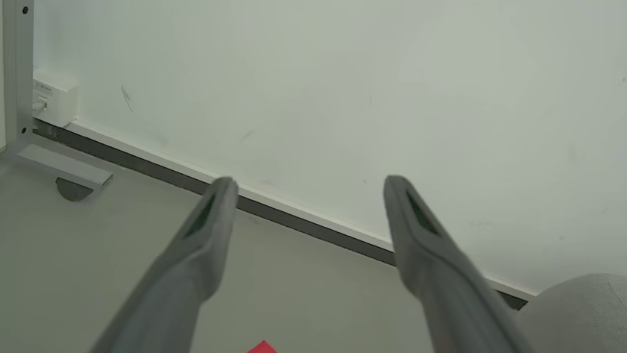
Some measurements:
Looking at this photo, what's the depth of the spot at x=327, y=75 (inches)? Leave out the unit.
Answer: 27.0
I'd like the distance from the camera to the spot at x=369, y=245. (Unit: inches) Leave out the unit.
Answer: 35.2
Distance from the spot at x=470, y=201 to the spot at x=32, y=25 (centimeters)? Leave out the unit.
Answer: 89.4
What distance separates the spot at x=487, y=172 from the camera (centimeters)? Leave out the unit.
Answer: 77.2
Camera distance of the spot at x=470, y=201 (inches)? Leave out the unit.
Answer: 32.0
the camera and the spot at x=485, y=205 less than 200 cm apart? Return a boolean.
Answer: true
